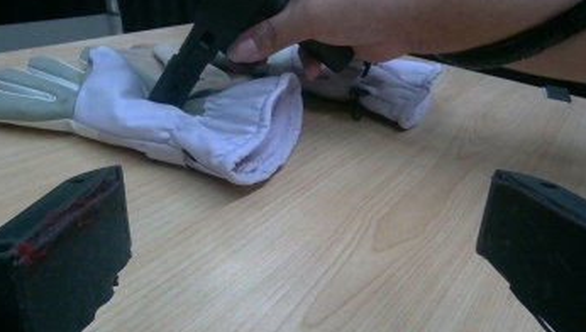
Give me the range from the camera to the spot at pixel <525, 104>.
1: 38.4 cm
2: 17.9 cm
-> 1: 38.4 cm
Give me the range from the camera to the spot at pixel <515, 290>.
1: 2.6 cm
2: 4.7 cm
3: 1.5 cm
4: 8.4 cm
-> 4: 8.4 cm
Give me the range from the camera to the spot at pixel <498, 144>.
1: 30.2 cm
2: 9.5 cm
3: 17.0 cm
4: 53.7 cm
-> 1: 30.2 cm
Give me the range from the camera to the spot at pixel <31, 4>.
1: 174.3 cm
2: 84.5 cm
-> 2: 84.5 cm
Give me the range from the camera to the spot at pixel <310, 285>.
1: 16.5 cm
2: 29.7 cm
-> 1: 16.5 cm
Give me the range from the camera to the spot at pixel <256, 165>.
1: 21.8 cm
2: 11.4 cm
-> 1: 21.8 cm
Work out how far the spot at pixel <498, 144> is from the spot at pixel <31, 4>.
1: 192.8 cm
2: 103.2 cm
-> 2: 103.2 cm
